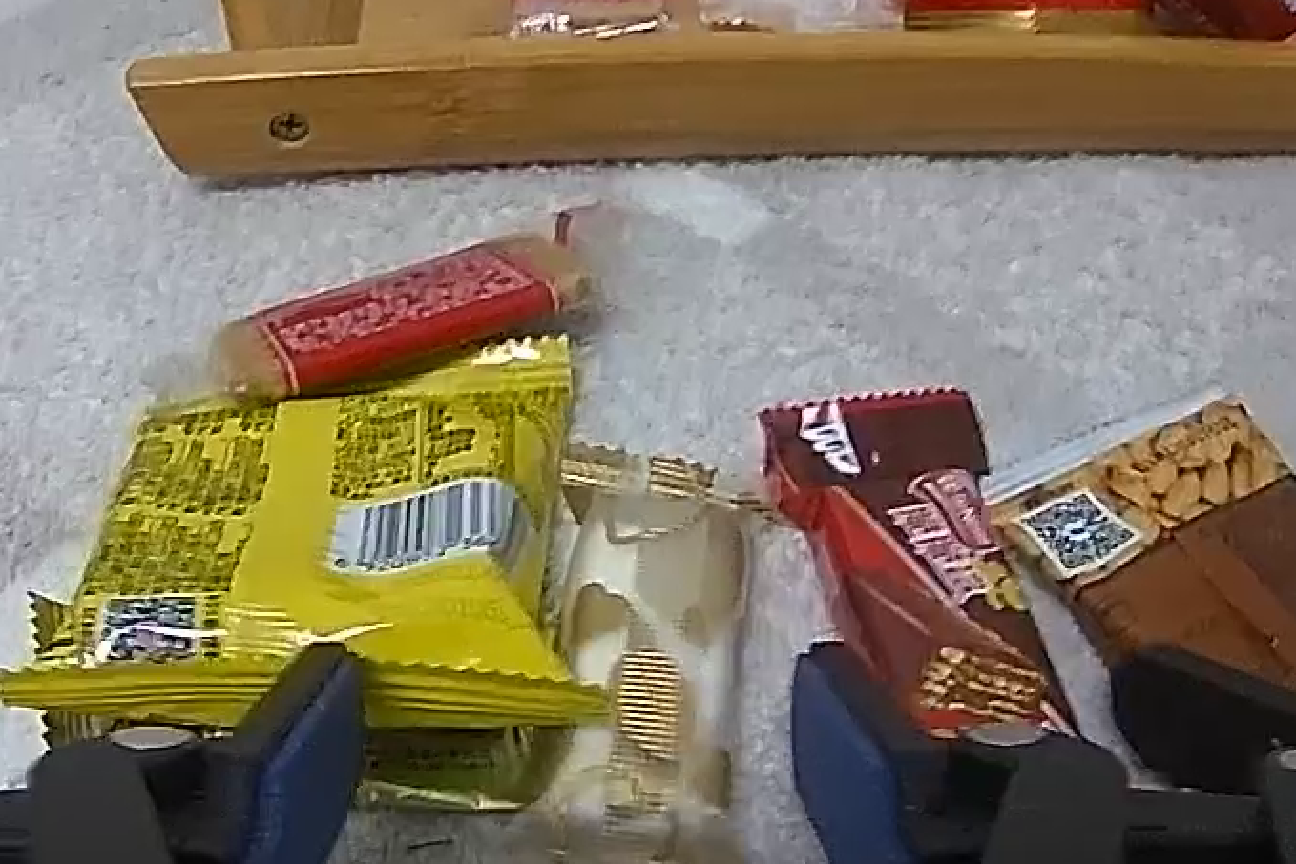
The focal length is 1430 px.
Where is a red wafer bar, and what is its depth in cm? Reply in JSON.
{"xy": [882, 479], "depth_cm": 21.2}
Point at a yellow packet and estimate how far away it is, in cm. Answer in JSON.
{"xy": [384, 523], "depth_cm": 19.0}
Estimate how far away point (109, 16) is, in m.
0.36
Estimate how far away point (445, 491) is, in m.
0.20
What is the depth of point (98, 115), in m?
0.32
